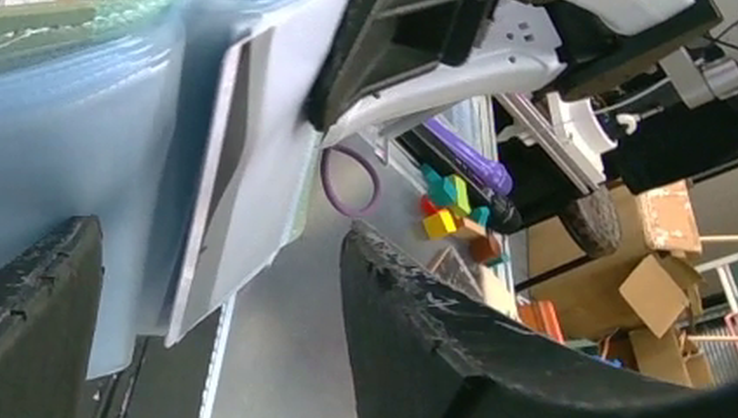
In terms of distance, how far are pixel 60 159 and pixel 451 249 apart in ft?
2.702

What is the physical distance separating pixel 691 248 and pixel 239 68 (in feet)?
10.919

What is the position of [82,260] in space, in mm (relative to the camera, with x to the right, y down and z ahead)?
(-48, 9, 120)

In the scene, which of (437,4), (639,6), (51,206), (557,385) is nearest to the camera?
(557,385)

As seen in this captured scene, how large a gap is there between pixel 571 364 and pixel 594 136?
147.5cm

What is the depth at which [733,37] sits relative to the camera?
927 mm

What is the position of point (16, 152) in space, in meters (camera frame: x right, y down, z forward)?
(-0.058, -0.009, 0.115)

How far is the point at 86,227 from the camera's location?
128 mm

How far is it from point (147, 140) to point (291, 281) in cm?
54.0

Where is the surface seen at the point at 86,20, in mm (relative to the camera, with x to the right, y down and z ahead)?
(-46, -31, 115)

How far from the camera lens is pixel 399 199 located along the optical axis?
0.897 m

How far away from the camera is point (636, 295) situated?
3182 mm

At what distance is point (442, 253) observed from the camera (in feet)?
2.981

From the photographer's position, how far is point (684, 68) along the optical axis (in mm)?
938

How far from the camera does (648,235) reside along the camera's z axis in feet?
10.451

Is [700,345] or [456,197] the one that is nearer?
[456,197]

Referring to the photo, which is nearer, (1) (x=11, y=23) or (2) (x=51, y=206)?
(1) (x=11, y=23)

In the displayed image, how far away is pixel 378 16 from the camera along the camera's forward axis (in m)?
0.197

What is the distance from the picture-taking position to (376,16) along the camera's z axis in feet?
0.646

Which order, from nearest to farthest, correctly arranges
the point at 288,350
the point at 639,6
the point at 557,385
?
the point at 557,385 → the point at 639,6 → the point at 288,350

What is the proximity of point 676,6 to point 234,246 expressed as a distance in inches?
17.88

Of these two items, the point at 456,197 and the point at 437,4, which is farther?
the point at 456,197
